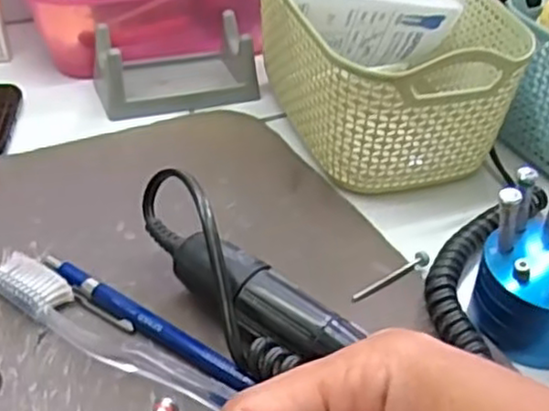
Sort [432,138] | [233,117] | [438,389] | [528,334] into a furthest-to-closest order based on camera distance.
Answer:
[233,117], [432,138], [528,334], [438,389]

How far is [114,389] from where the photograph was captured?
286 mm

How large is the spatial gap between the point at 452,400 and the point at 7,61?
1.359 ft

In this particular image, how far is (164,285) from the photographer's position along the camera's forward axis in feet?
1.093

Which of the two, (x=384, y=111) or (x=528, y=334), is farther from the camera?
(x=384, y=111)

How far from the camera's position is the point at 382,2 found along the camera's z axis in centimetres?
41.0

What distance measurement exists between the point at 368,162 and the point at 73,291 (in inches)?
6.25

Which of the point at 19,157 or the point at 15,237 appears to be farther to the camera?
the point at 19,157

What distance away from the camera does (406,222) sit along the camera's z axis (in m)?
0.384

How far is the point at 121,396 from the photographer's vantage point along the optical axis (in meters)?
0.284

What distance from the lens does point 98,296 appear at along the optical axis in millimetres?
317

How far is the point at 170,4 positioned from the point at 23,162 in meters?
0.148

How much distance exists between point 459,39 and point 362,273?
181 mm

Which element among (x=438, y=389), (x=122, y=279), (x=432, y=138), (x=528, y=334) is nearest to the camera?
(x=438, y=389)

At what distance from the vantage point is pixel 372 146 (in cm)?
36.9

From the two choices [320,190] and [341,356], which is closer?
[341,356]

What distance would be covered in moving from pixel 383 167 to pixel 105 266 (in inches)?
5.83

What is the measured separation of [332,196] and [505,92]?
0.343 feet

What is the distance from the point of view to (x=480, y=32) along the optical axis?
1.395 ft

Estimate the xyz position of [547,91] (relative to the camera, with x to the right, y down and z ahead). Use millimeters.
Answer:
(150, -62, 393)

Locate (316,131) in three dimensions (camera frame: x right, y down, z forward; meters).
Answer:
(0.023, -0.041, 0.401)

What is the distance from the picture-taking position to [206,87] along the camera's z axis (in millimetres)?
470

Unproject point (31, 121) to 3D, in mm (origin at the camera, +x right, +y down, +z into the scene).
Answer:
(-142, -49, 436)
